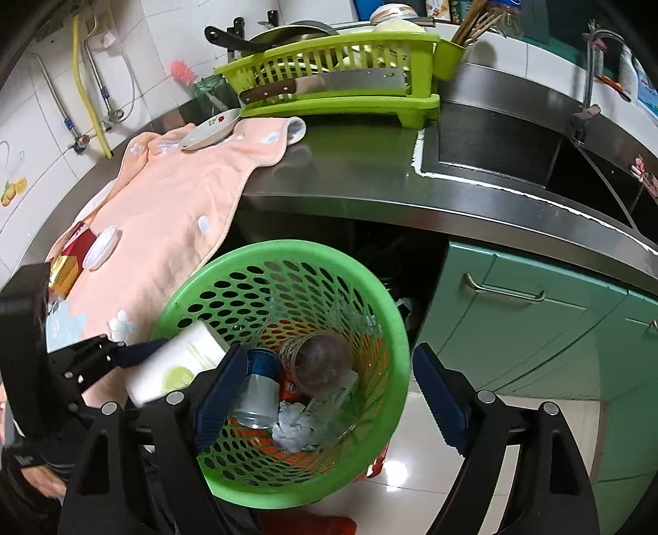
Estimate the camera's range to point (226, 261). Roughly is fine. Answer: Close to 285 millimeters.
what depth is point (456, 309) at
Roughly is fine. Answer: Maybe 359 millimeters.
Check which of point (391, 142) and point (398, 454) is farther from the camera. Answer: That would be point (398, 454).
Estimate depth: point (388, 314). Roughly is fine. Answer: About 211 millimeters.
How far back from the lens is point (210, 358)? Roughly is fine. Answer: The depth is 162 millimeters.
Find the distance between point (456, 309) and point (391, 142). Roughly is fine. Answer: That's roughly 277 millimeters.
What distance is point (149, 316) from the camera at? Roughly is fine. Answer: The camera is 248 millimeters from point (149, 316).
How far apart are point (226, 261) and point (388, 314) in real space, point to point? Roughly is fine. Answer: About 194 millimeters apart.
